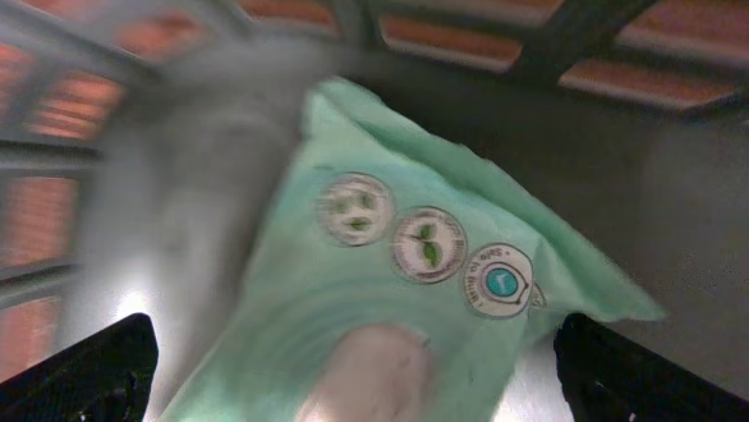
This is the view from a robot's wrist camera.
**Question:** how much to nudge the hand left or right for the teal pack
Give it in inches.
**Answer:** 0.5 inches to the right.

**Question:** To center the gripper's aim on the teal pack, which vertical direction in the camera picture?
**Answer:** Up.

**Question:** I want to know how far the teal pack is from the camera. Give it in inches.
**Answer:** 3.3 inches.

